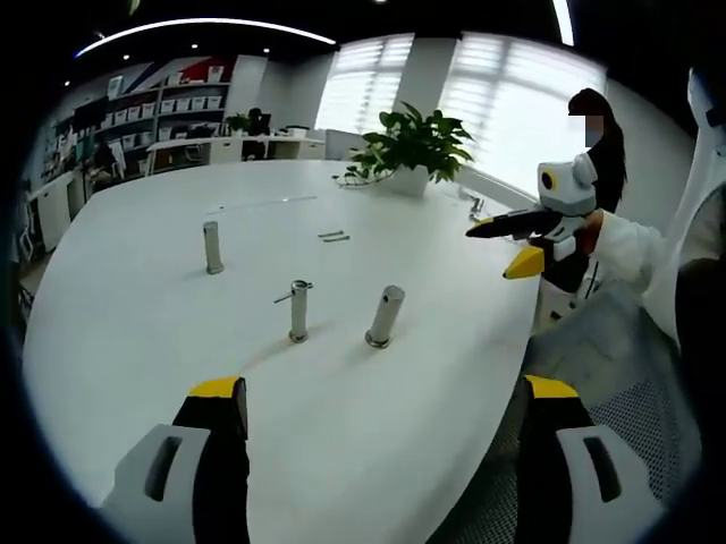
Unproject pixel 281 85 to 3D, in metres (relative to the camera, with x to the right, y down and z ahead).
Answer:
(-2.191, -4.298, 3.794)

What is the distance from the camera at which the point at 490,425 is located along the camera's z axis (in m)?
0.181

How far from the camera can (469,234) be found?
338 mm

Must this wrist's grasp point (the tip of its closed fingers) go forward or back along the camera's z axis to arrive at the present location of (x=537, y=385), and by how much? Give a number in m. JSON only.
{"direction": "back", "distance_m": 0.031}

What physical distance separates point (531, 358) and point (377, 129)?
336.8cm

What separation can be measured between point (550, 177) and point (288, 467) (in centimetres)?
38.2

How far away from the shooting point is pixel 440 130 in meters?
0.755

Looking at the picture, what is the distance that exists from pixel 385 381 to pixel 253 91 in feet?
18.948

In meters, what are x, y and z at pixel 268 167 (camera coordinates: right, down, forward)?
(-0.455, -0.449, 0.837)

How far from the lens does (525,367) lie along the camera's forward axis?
0.280 m

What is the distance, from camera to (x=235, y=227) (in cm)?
36.8

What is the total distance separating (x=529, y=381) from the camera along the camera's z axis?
90 millimetres

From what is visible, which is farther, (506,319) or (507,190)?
(507,190)

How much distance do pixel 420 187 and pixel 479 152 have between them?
1.795 meters

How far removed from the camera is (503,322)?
13.03 inches

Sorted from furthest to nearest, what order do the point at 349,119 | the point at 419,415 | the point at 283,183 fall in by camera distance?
the point at 349,119 > the point at 283,183 > the point at 419,415

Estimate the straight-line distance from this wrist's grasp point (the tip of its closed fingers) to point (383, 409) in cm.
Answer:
8.4

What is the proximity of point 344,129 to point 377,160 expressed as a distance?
313.8 cm

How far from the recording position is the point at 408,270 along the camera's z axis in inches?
15.30

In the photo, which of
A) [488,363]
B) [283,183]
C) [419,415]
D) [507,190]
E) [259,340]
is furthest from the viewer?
[507,190]

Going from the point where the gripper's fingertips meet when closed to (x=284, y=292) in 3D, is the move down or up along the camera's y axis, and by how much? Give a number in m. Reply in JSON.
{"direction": "up", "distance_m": 0.039}

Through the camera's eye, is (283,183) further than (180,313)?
Yes

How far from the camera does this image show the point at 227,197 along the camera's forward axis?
1.560 feet

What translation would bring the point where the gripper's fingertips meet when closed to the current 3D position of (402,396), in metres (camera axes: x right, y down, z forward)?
(0.017, 0.048, 0.081)

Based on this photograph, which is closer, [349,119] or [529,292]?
[529,292]

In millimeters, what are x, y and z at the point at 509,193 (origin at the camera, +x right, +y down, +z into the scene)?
(1298, -832, 2043)

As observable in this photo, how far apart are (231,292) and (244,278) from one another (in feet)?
0.105
